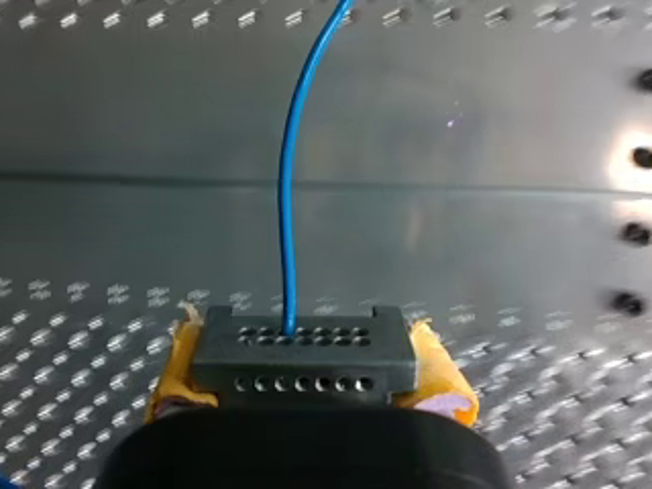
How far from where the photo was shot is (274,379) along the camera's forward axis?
109 millimetres

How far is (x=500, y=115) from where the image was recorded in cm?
25.4

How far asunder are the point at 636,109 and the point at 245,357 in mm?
208

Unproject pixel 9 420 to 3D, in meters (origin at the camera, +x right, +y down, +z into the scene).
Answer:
(-0.163, 0.091, 0.307)

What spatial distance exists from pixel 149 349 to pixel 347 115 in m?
0.14

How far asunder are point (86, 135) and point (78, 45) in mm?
38

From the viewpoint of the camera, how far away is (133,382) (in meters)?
0.29

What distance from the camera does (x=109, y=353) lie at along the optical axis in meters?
0.29

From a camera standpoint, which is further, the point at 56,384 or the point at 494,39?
the point at 56,384

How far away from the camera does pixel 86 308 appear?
290mm

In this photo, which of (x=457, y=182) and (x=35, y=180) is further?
(x=35, y=180)

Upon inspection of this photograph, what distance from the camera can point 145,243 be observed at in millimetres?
281

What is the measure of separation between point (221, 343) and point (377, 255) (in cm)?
16.2

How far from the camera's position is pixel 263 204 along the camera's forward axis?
0.891 ft

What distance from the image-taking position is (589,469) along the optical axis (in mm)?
278

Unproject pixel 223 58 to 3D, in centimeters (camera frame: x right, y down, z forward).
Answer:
(-4.4, -7.9, 26.1)

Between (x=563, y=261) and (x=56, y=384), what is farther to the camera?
(x=56, y=384)
